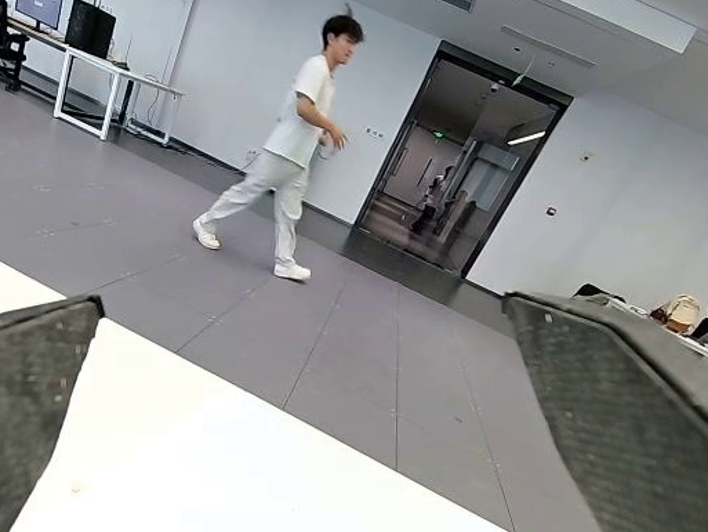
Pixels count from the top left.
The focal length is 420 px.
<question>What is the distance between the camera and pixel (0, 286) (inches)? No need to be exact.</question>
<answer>Close to 16 in.</answer>
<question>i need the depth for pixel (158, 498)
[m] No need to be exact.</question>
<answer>About 0.28 m.</answer>
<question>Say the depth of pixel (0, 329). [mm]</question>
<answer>About 64 mm.</answer>
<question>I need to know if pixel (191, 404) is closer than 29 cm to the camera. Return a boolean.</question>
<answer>false</answer>
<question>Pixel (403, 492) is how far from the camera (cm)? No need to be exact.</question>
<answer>Depth: 39 cm.</answer>
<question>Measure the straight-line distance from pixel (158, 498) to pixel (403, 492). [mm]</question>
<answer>approx 225 mm</answer>
